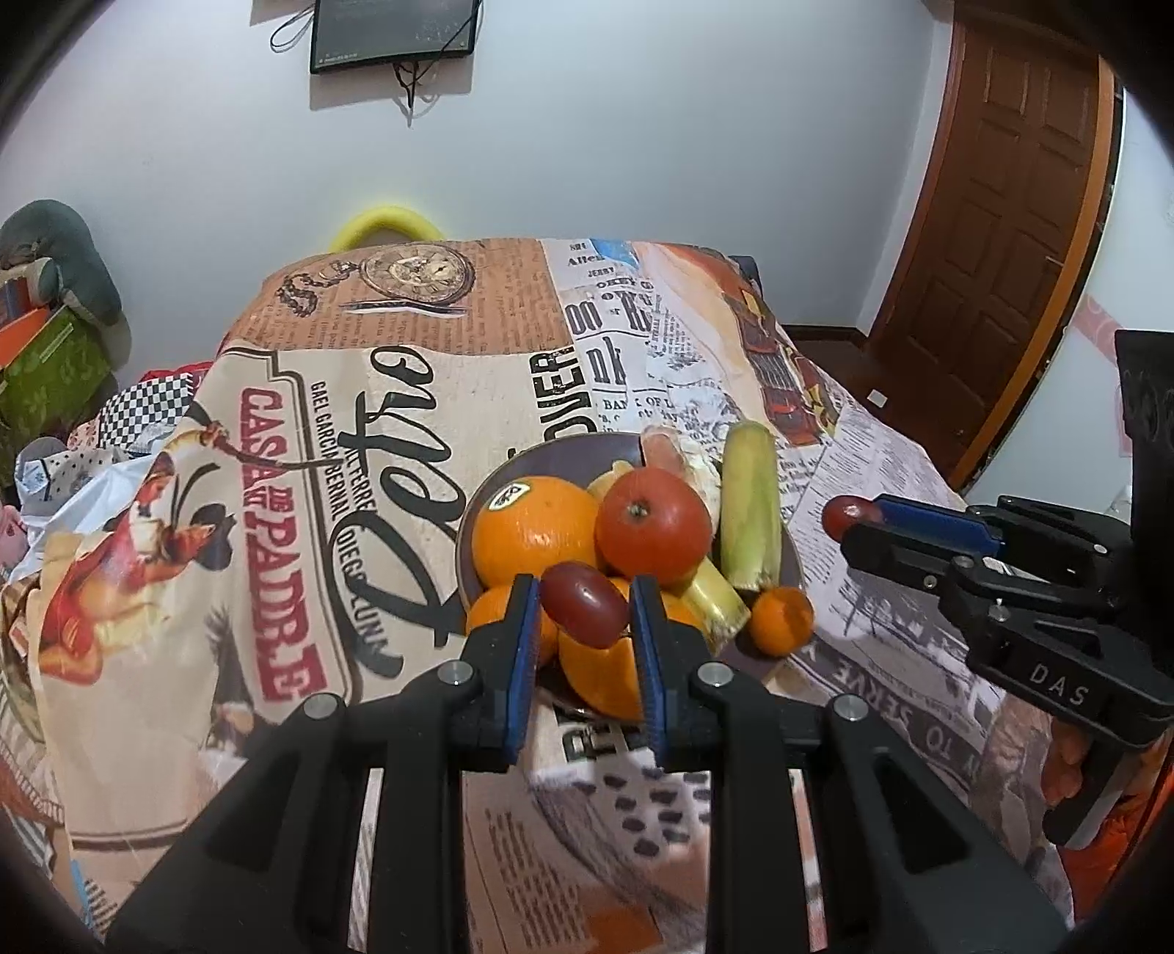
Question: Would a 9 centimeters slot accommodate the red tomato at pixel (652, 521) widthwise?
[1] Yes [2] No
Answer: 1

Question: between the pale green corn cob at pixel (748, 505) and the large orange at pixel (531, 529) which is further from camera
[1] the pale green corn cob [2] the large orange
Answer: 1

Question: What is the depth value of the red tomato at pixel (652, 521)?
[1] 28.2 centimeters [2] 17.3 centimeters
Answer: 2

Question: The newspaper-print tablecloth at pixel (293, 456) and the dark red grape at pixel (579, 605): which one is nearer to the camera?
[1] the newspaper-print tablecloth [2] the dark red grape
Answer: 2

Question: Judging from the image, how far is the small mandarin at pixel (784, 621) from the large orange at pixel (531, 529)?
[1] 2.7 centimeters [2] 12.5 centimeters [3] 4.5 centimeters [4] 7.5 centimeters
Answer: 2

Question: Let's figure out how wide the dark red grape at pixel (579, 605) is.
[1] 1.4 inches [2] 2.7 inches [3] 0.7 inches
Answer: 3

